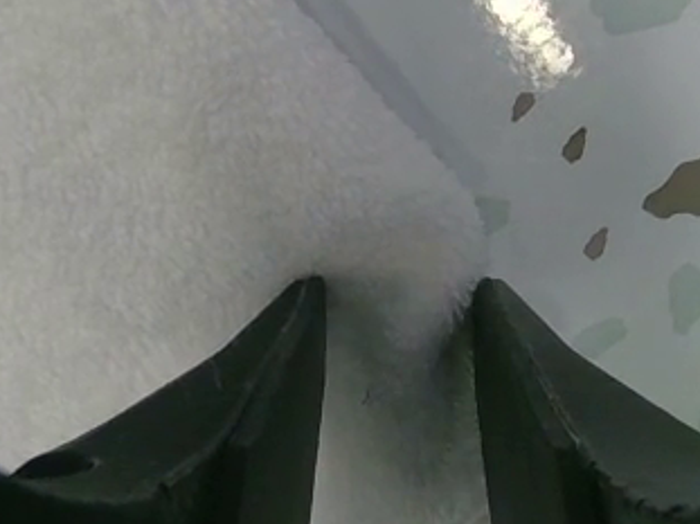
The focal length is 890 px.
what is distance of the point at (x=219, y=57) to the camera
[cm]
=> 13.2 cm.
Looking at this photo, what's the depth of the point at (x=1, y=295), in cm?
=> 15.3 cm.
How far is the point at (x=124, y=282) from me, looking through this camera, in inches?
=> 6.0 in.
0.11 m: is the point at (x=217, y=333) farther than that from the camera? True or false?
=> True.
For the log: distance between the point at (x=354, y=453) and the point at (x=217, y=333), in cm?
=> 3.6 cm.
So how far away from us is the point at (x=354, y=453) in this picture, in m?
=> 0.170 m.
